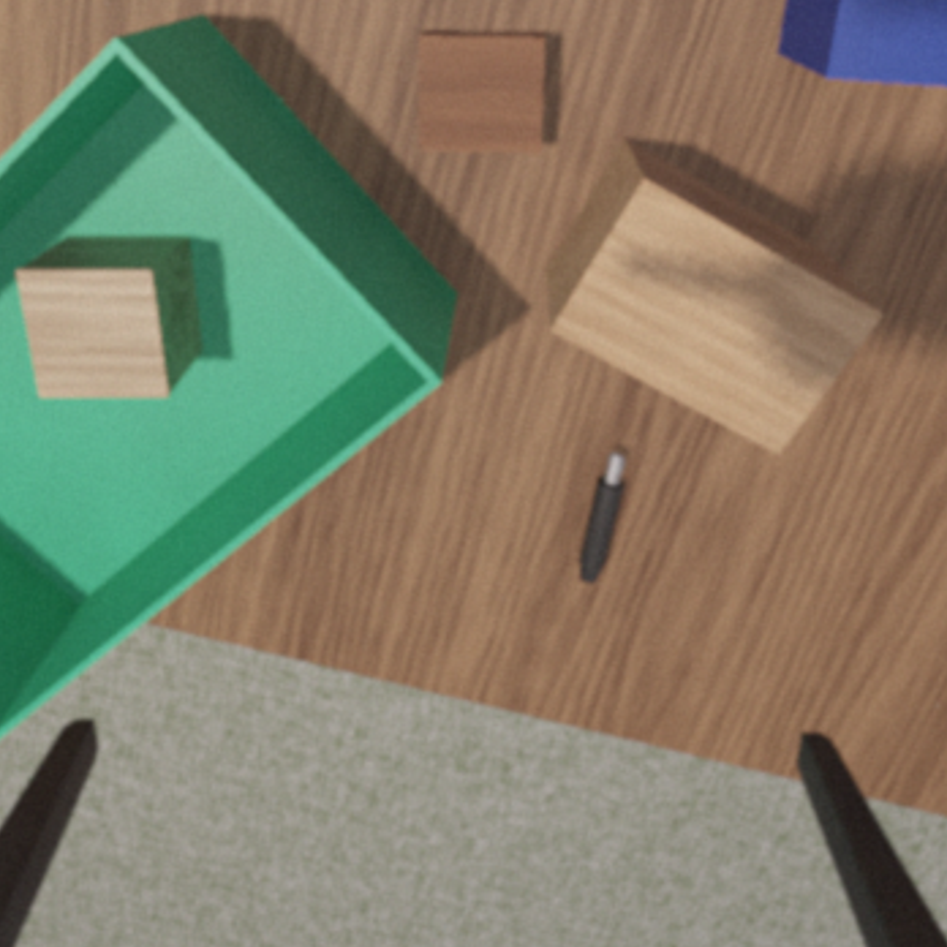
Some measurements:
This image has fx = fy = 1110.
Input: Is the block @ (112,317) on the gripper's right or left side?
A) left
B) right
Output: A) left
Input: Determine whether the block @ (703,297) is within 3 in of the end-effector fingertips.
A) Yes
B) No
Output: B) No
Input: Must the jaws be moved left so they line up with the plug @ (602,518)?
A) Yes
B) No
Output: B) No
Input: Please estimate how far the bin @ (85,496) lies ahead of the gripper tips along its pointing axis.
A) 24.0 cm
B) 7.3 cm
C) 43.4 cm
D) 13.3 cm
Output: A) 24.0 cm
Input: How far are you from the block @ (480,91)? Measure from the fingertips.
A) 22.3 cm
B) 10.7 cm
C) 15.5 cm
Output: A) 22.3 cm
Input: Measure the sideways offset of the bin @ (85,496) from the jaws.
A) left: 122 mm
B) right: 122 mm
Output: A) left: 122 mm
